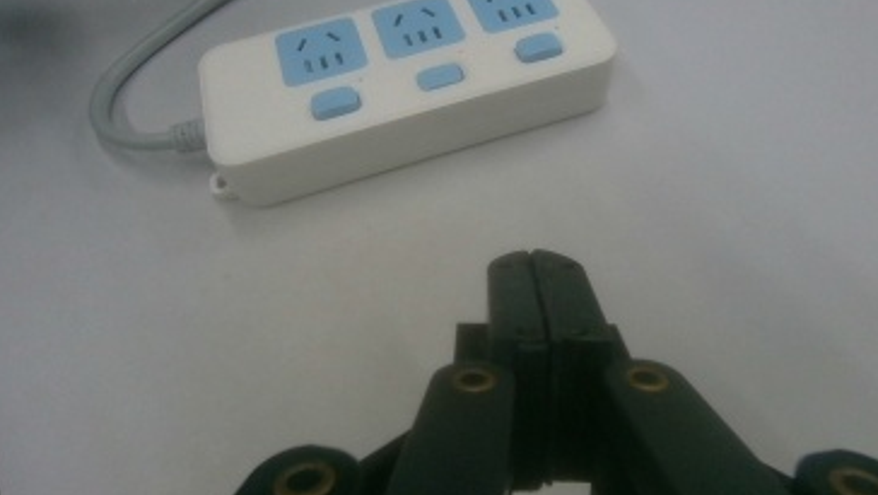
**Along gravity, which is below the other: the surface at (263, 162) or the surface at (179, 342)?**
the surface at (179, 342)

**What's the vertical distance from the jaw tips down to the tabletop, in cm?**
7.6 centimetres

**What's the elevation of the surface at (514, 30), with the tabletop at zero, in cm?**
2.9 centimetres

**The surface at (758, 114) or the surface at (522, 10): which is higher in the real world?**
the surface at (522, 10)

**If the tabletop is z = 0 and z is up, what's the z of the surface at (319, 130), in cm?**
2.9 centimetres

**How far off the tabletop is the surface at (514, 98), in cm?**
2.2 centimetres

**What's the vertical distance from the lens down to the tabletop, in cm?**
17.8 centimetres

